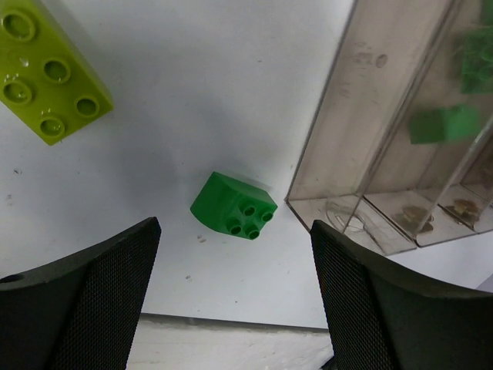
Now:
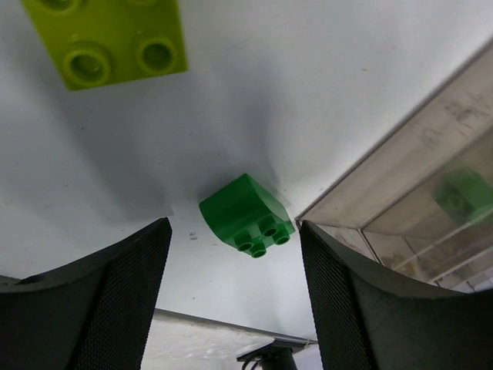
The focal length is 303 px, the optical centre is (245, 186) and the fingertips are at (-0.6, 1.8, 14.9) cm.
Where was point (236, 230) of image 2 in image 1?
[224, 218]
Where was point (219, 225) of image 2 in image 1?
[211, 220]
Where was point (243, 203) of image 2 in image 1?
[222, 197]
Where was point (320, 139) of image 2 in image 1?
[260, 126]
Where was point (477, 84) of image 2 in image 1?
[369, 33]
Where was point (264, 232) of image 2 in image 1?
[244, 212]
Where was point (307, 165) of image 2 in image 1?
[264, 150]
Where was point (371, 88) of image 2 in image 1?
[276, 71]
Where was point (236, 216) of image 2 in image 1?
[221, 209]
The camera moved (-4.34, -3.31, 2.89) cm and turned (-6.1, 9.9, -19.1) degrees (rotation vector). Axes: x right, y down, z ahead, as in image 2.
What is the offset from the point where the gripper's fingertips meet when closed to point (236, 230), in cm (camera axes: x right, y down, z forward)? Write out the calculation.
In image 1: (224, 218)
Lens distortion: small
With the camera's turn undone = (224, 218) rotated by (6.1, -9.9, 19.1) degrees = (167, 169)
Disparity in x = 167 - 236 = -69 px
Pixels from centre = 167 - 245 = -78 px
Depth = (focal length * move right - pixels from centre * move ahead) / disparity = (303 * (-4.34) - (-78) * 2.89) / (-69) = (-1315.02 - (-225.42)) / (-69) = -1089.6 / (-69) = 15.8 cm
Right of the camera = (x - centre x) * depth / focal length = (236 - 245) * 15.8 / 303 = -0.5 cm
Down from the camera = (y - centre y) * depth / focal length = (230 - 186) * 15.8 / 303 = 2.3 cm
From the fingertips = (right, down, depth) - fingertips = (-0.5, 2.3, 15.8) - (-0.6, 1.8, 14.9) = (0.1, 0.5, 0.9) cm
Between the fingers? maybe
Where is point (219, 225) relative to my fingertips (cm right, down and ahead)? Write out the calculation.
In image 1: (211, 220)
Lens distortion: small
With the camera's turn undone = (211, 220) rotated by (6.1, -9.9, 19.1) degrees = (153, 167)
Disparity in x = 153 - 219 = -66 px
Pixels from centre = 153 - 245 = -92 px
Depth = (focal length * move right - pixels from centre * move ahead) / disparity = (303 * (-4.34) - (-92) * 2.89) / (-66) = (-1315.02 - (-265.88)) / (-66) = -1049.14 / (-66) = 15.9 cm
Right of the camera = (x - centre x) * depth / focal length = (219 - 245) * 15.9 / 303 = -1.4 cm
Down from the camera = (y - centre y) * depth / focal length = (225 - 186) * 15.9 / 303 = 2.0 cm
From the fingertips = (right, down, depth) - fingertips = (-1.4, 2.0, 15.9) - (-0.6, 1.8, 14.9) = (-0.8, 0.2, 1.0) cm
Between the fingers? yes
